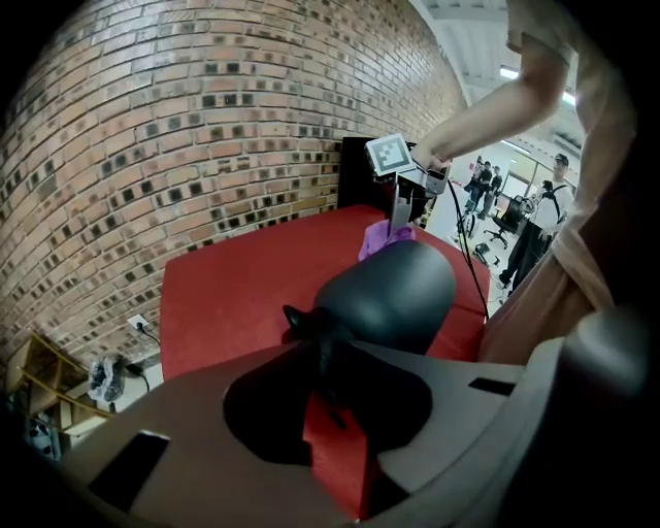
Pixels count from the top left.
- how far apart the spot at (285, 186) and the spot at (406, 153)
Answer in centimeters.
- approx. 59.7 centimetres
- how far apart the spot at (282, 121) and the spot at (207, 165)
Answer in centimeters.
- approx. 34.3 centimetres
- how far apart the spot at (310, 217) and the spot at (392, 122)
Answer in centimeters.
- approx. 103.6 centimetres
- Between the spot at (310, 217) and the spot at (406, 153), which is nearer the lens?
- the spot at (406, 153)
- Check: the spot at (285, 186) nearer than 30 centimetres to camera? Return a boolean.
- false
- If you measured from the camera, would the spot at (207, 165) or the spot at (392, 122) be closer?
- the spot at (207, 165)
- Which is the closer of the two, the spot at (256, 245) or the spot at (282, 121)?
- the spot at (256, 245)
